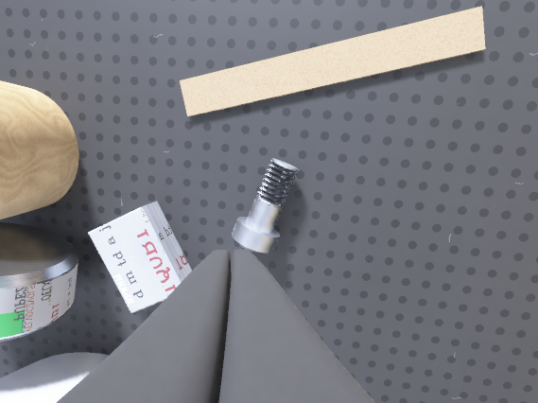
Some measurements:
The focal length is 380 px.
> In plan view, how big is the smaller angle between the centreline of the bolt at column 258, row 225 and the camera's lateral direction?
67°.
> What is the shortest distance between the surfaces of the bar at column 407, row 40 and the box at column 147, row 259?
5.3 cm.
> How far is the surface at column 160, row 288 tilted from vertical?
90°.
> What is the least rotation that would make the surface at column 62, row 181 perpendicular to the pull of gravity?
87°.
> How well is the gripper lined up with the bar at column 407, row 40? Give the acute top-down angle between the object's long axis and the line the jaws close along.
10°.
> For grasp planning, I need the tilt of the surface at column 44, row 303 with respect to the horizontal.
76°.
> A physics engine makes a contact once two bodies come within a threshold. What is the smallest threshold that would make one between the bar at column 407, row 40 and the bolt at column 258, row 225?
3.2 cm.
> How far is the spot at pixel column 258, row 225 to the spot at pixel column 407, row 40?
11.6 cm.
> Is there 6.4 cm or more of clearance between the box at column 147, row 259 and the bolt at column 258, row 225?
No.
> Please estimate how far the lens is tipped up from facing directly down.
12°.
